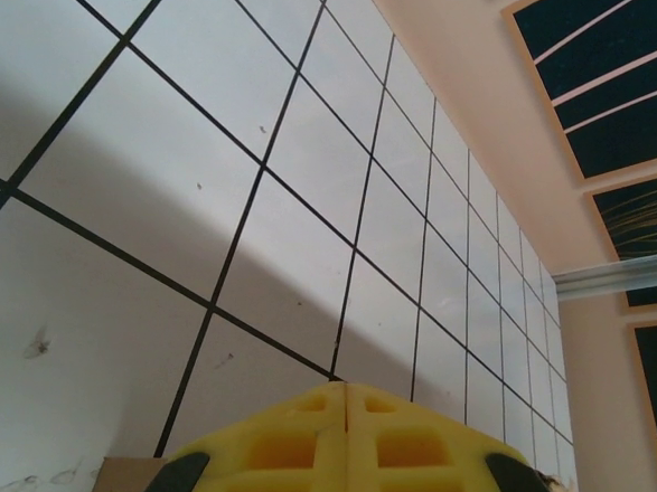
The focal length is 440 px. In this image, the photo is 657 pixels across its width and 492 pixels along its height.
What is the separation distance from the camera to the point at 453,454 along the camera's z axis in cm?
6.4

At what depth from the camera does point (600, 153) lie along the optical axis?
63.3cm

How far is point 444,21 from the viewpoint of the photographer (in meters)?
0.52

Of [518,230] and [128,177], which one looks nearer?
[128,177]

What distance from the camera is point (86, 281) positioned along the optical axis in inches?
7.14

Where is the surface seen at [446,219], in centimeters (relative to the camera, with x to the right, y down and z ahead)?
(13.1, -2.9, 49.2)

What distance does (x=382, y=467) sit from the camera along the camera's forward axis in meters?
0.07

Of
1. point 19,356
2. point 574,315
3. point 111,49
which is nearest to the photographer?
point 19,356

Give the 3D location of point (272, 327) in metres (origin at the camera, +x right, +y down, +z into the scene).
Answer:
(-0.032, 0.047, 0.255)

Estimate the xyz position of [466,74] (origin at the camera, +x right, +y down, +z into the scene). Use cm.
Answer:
(17.8, -22.3, 56.8)

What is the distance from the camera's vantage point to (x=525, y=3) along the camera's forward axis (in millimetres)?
488

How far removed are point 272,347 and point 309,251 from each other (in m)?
0.07

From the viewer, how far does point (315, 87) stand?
13.66 inches

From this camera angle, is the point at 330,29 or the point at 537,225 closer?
the point at 330,29

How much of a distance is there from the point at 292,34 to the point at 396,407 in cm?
32.8

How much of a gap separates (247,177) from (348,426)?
8.46 inches

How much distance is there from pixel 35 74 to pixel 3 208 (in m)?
0.06

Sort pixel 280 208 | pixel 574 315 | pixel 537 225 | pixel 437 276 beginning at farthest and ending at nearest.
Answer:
pixel 574 315 → pixel 537 225 → pixel 437 276 → pixel 280 208

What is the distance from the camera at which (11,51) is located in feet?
0.59

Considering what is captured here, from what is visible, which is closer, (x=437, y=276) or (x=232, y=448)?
(x=232, y=448)

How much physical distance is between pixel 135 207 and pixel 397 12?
1.433 ft

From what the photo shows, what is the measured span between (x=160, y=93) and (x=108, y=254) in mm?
93

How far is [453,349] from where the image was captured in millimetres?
431
